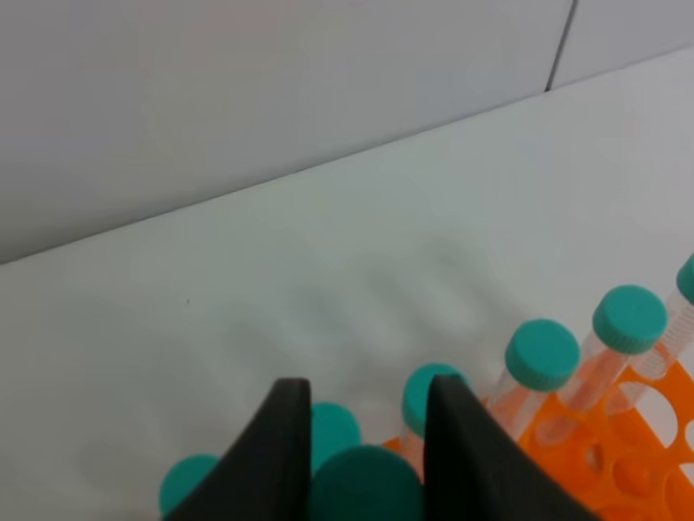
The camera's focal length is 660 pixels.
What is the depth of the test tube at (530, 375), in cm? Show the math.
Real size ≈ 1.6 cm
Edges: (505, 355), (550, 392)
Size in the image = √((550 − 505)² + (392 − 355)²) = 58 px
Depth = focal length × real size / size in the image = 660 × 1.6 / 58 = 18.2 cm
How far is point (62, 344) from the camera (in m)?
0.311
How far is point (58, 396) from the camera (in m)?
0.294
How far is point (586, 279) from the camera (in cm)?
34.9
